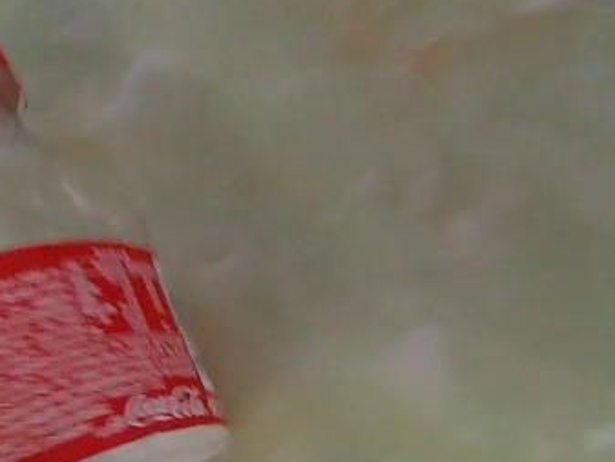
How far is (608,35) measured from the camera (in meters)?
0.196

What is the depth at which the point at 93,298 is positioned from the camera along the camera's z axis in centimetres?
14.8

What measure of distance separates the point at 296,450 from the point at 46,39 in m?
0.154

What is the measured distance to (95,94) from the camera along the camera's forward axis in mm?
226

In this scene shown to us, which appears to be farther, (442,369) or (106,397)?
(442,369)

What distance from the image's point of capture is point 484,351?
0.174 metres

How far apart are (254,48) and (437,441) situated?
12.7 cm

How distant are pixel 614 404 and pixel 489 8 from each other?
4.61 inches

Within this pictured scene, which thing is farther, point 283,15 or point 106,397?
point 283,15

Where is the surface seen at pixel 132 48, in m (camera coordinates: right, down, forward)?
(-0.054, -0.056, 0.229)

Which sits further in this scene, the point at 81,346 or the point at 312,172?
the point at 312,172

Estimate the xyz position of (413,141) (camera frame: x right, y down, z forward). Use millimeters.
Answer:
(30, -25, 198)

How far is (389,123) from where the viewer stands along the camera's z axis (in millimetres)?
201

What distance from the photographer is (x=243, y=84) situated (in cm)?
21.6

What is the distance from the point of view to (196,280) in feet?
0.648

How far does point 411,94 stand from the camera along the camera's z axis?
0.665 feet

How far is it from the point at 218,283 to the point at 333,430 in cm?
5.1

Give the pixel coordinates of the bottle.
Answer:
(37, 360)
